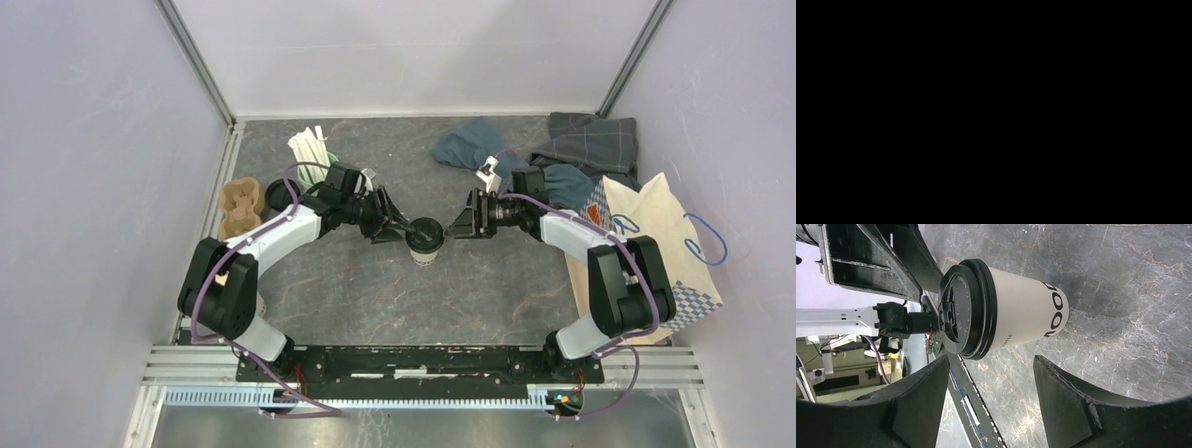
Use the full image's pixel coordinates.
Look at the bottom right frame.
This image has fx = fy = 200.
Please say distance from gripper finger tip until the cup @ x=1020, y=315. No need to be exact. 5 centimeters
